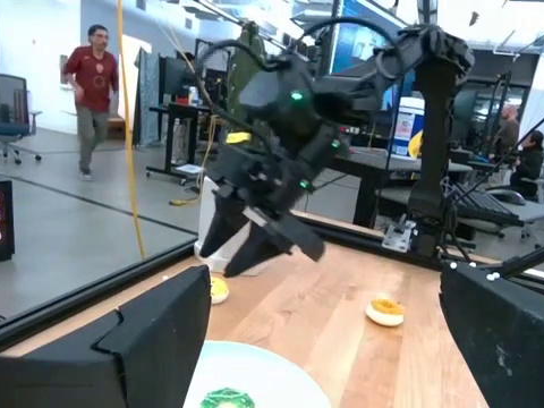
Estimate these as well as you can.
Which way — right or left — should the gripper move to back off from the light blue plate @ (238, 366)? right
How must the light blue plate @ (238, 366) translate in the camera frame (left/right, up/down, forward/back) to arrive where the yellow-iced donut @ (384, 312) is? right 17.8 cm, up 1.4 cm, forward 13.7 cm
